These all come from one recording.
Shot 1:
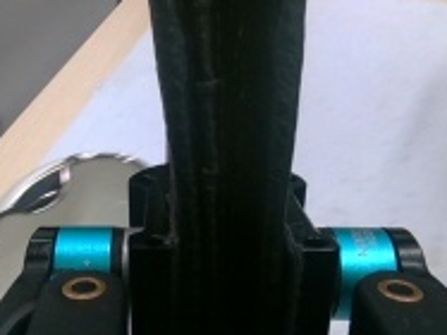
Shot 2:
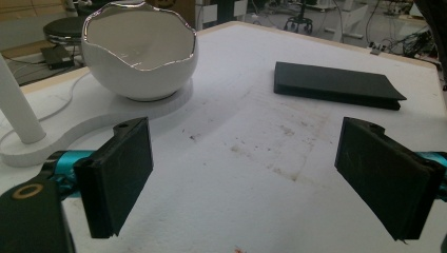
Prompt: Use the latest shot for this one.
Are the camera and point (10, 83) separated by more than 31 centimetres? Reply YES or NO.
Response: NO

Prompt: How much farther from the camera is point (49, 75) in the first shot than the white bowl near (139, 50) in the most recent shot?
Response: 123.1 centimetres

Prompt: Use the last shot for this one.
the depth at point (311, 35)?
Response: 282.0 centimetres

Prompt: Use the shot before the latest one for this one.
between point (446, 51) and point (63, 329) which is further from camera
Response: Point (446, 51)

